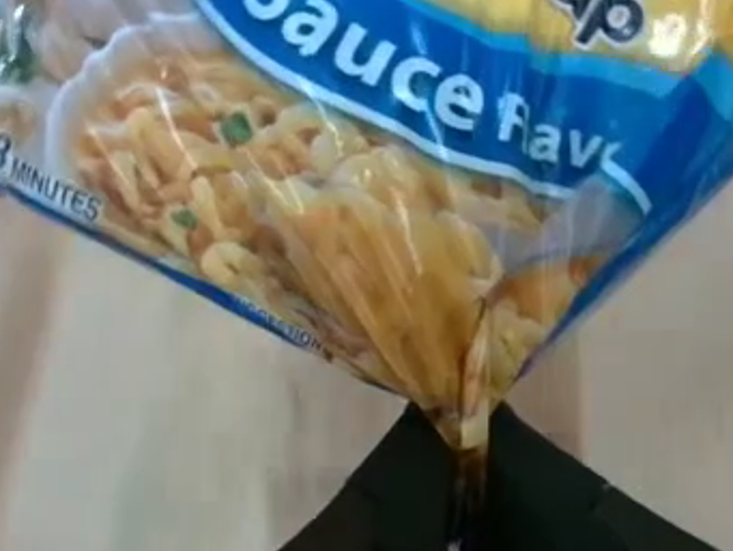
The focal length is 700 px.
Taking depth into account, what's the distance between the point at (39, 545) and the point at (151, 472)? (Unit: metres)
~0.044 m
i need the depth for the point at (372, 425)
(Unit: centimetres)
Its depth is about 22.0 cm.
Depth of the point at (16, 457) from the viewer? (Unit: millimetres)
251 mm.
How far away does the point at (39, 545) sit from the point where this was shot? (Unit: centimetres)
Around 23.0 cm.
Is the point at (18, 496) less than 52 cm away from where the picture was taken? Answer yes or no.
yes
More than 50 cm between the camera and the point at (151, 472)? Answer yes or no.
no
